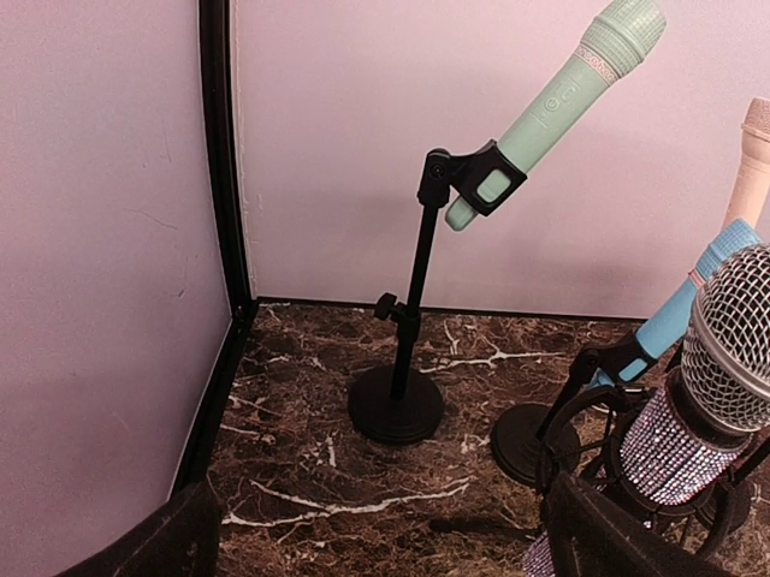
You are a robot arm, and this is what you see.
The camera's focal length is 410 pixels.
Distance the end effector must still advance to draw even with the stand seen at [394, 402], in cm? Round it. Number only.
31

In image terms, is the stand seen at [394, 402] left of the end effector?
No.

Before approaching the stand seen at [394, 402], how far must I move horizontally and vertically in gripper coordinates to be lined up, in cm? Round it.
2 right, then 22 down

